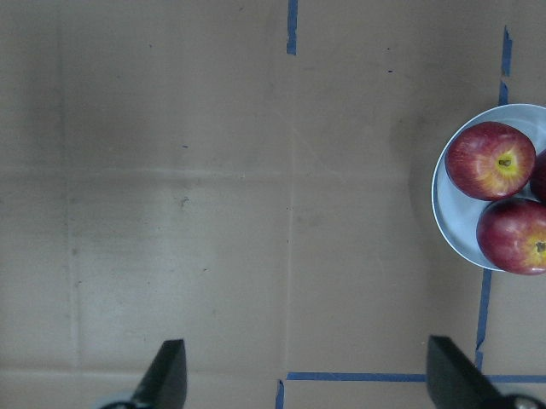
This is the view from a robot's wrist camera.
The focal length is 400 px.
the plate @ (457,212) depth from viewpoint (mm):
443
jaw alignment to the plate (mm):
right by 190, then up by 21
